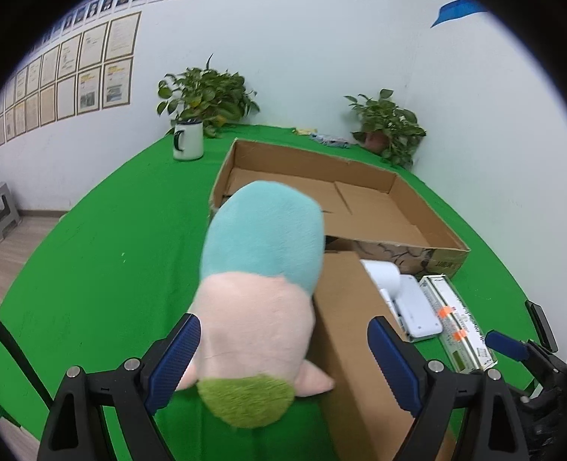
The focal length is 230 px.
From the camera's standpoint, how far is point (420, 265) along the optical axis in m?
0.30

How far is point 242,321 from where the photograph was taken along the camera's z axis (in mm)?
122

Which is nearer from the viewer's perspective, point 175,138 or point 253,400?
point 253,400

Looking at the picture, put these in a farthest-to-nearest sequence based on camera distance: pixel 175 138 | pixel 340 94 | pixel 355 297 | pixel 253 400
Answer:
pixel 340 94 > pixel 175 138 > pixel 355 297 > pixel 253 400

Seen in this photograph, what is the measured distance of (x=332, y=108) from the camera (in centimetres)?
120.9

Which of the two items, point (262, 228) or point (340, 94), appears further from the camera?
point (340, 94)

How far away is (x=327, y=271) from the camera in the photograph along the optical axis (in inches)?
8.45

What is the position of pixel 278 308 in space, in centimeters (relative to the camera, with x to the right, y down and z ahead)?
(-0.3, 4.6, 13.0)

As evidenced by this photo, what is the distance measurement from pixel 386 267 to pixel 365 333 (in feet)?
0.38

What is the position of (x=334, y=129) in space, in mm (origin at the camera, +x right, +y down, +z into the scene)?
(308, -622, 1284)

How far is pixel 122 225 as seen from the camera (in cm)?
30.7

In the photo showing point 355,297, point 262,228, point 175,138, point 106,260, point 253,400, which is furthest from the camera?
point 175,138

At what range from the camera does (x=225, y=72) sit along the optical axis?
105.4 cm

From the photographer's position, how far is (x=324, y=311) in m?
0.17

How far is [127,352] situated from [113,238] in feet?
0.64

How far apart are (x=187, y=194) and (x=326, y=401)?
41.1 cm

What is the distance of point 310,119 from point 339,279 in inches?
49.67

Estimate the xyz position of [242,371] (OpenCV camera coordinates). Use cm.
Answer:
(-2.4, 8.0, 11.1)

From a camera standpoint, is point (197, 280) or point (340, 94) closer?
point (197, 280)

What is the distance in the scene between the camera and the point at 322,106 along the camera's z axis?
120.0 centimetres

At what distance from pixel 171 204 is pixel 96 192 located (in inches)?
8.66

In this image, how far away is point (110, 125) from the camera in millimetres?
1113

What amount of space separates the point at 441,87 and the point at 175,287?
134.5 centimetres
